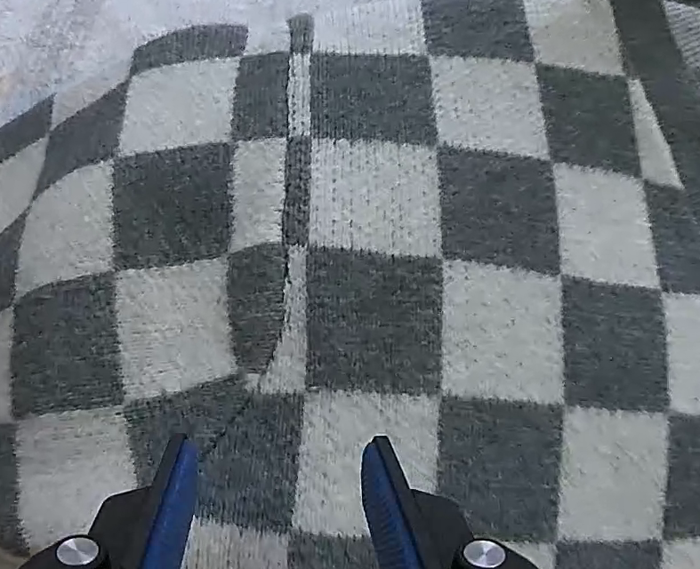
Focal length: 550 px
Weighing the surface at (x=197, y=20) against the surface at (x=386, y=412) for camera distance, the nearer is the surface at (x=386, y=412).
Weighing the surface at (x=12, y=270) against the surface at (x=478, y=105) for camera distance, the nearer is the surface at (x=12, y=270).
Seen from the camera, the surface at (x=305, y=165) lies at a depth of 7.9 in.
